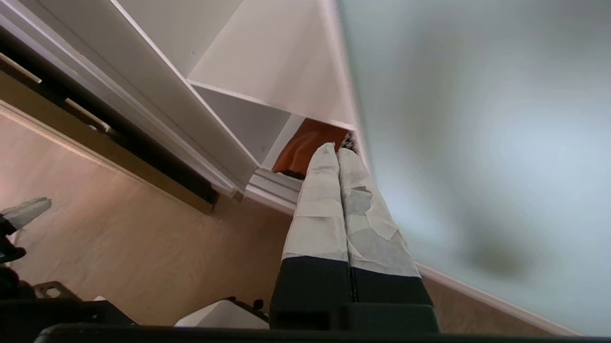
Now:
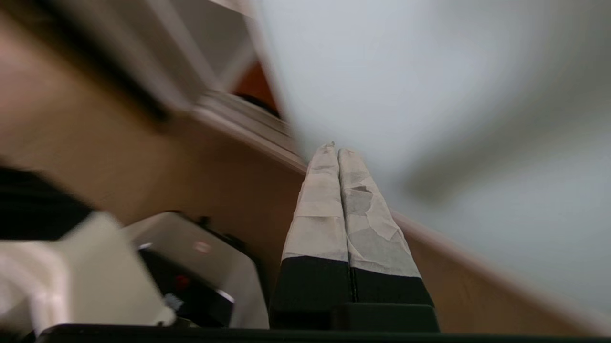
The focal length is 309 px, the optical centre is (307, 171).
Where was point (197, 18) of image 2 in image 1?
[239, 109]
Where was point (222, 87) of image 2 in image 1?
[265, 165]
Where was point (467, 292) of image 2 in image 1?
out of view
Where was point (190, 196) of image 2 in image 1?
[241, 276]
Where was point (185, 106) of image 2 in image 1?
[232, 187]
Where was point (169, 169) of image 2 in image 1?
[220, 249]
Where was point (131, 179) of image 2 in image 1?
[186, 262]
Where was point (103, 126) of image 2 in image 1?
[159, 212]
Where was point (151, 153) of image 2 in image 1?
[203, 234]
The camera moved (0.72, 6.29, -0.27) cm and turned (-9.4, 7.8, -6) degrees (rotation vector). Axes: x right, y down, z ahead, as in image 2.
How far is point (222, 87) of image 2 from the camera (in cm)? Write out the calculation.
Same point in image 1: (265, 165)
Lens distortion: small
Corrected for the turn = (265, 165) rotated by (9.4, -7.8, 6) degrees = (224, 106)
Parallax in y = 106 - 87 = 19 px
Pixels from centre = 106 - 171 = -65 px
Depth = (focal length × move down - pixels from centre × move ahead) / parallax = (309 × 6.29 - (-65) × (-0.27)) / 19 = (1943.61 - 17.55) / 19 = 1926.06 / 19 = 101.4 cm
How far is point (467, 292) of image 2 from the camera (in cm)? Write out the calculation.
Same point in image 1: out of view, so can't triangulate
Depth ≈ 84.9 cm
